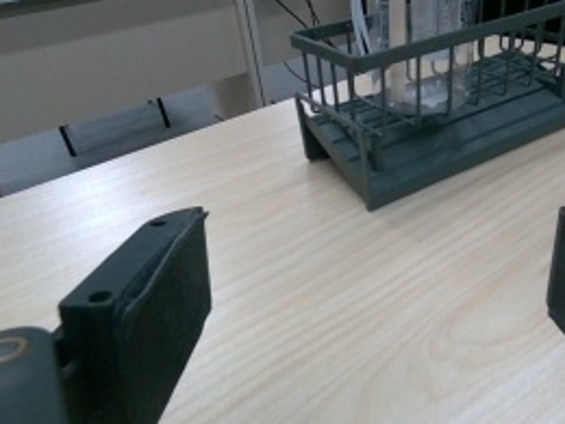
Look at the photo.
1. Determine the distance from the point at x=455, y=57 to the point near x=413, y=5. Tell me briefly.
Estimated: 4.3 centimetres.
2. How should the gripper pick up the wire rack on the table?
Grip its top rail and lift it level
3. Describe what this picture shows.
A dark rack holding clear items stands on a light wood-grain table, with two black gripper fingers in the foreground.
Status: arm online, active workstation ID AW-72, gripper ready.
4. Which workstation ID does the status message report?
AW-72
